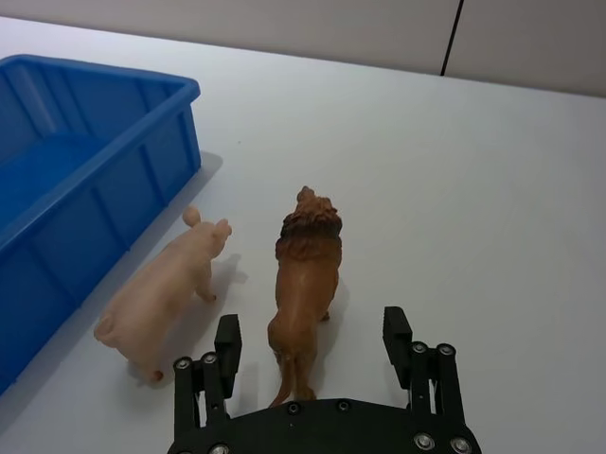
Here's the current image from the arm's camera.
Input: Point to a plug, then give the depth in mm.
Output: not in the image
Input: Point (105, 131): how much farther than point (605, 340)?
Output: roughly 125 mm
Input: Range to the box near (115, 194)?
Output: roughly 226 mm
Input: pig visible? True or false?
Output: true
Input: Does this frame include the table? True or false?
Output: true
